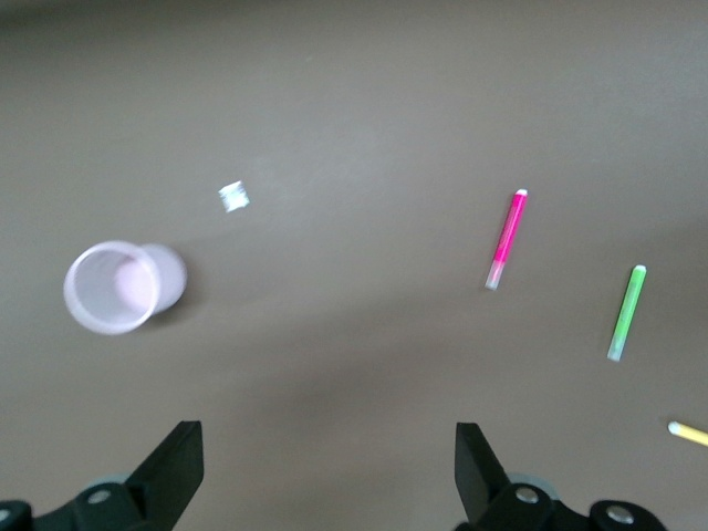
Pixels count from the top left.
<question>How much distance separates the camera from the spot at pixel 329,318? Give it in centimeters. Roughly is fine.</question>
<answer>55 cm</answer>
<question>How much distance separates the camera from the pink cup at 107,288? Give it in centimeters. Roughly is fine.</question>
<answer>50 cm</answer>
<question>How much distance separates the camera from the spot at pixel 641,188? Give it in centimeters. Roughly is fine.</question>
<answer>56 cm</answer>
